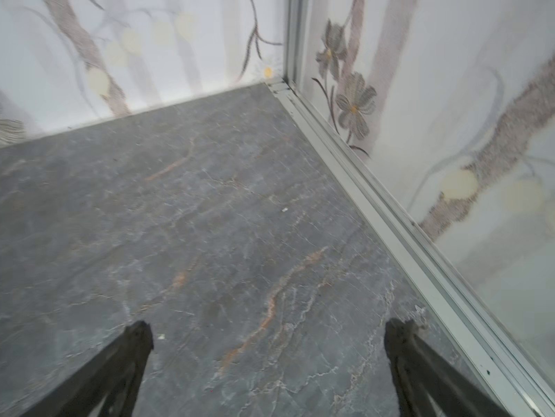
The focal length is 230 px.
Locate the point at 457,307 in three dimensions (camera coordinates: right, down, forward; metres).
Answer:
(0.213, 0.110, 0.296)

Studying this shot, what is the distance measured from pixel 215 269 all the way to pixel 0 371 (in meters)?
0.22

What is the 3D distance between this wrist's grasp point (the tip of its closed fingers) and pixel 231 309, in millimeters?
182

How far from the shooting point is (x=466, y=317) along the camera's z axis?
29.0 centimetres

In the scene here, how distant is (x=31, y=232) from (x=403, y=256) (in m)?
0.49

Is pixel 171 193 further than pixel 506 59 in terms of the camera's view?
Yes

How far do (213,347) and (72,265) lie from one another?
0.666 feet

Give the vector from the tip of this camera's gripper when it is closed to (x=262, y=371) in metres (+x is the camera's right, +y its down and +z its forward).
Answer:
(-0.010, 0.101, 0.138)

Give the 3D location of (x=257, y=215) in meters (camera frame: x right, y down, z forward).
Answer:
(-0.028, 0.008, 0.329)

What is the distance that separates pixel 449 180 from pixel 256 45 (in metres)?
0.44

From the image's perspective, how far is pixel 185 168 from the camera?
0.37 meters

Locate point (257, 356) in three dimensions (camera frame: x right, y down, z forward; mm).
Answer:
(-21, 138, 241)

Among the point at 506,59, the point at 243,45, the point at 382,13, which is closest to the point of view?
the point at 506,59

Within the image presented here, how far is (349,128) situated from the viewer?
451 mm

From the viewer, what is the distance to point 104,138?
1.327ft

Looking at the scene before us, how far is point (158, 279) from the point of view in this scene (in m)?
0.28

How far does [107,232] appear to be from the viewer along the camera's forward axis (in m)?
0.31

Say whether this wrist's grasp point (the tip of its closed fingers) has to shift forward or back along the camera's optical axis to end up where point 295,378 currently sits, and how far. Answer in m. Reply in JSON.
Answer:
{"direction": "forward", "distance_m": 0.137}

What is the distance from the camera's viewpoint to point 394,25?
30.6 cm

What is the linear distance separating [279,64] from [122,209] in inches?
17.69

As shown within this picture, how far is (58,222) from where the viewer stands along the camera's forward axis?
1.023 ft

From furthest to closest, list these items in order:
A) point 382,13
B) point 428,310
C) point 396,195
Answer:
point 396,195 → point 382,13 → point 428,310

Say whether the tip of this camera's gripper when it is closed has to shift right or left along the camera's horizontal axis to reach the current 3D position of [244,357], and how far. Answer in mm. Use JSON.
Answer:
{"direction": "left", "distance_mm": 27}

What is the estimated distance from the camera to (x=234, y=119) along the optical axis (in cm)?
44.1

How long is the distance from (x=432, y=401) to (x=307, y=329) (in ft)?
0.63

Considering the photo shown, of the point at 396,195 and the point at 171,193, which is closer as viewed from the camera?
the point at 171,193

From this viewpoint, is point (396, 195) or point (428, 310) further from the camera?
point (396, 195)
